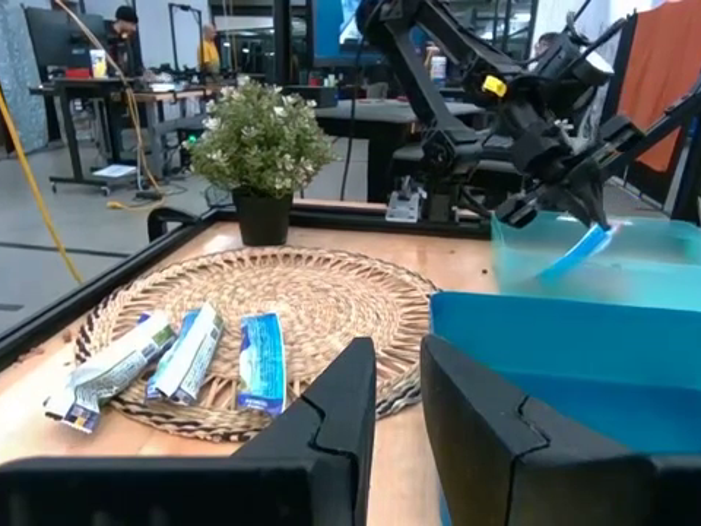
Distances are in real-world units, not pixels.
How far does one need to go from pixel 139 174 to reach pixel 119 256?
4.807 feet

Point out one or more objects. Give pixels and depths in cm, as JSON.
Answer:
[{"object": "bar", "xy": [579, 252], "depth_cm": 50.8}]

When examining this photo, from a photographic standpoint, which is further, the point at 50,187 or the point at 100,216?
the point at 50,187

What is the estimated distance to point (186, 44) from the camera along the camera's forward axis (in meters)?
4.309

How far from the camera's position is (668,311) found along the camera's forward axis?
37.1 centimetres

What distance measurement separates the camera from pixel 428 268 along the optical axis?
0.629 metres

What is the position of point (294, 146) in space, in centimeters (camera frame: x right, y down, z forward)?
(-7.1, -14.6, 59.9)

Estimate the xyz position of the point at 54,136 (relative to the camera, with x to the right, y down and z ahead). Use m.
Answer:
(-3.268, -1.396, 5.195)

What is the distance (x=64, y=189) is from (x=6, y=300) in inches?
86.49

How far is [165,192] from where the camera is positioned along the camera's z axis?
383.4 centimetres

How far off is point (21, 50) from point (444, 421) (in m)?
5.561

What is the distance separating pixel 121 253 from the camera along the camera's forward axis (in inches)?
113.39

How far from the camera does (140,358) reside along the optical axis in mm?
374

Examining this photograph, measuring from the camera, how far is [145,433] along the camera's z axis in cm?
32.9

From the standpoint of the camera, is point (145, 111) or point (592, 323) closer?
point (592, 323)

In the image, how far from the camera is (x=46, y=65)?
3.755m

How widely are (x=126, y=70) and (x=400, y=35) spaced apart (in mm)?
3883

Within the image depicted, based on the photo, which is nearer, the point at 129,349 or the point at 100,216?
the point at 129,349
